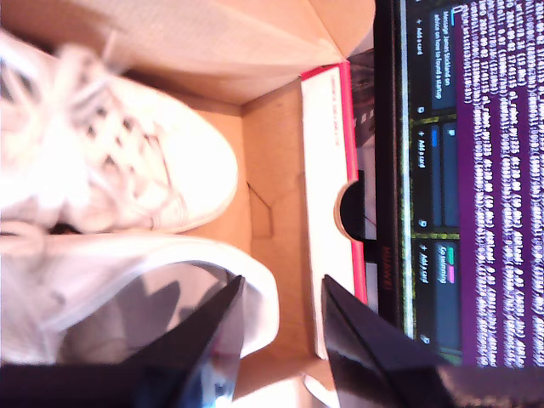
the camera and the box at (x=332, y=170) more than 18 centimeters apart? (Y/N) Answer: Y
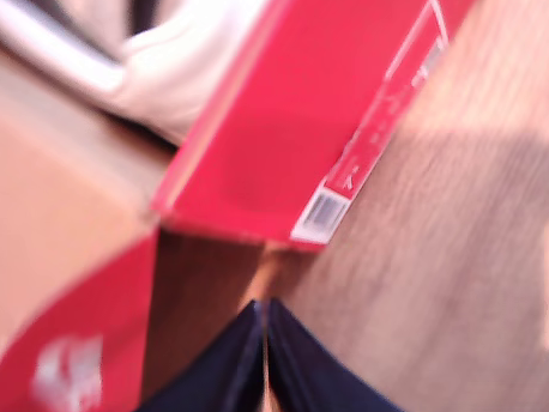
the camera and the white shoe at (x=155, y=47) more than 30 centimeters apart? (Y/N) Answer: N
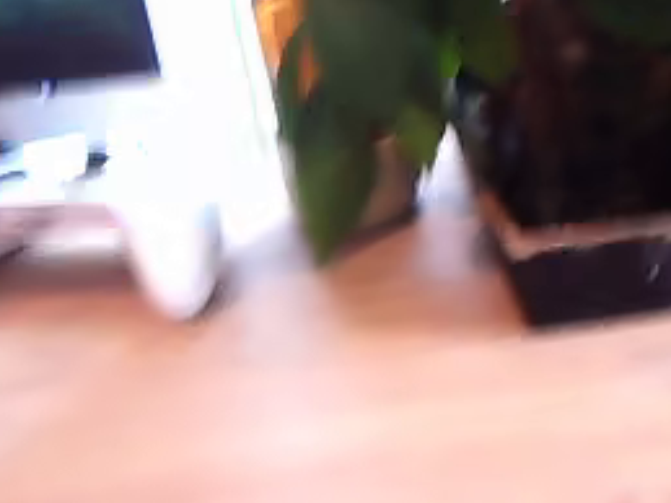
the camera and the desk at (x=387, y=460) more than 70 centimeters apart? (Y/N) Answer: N
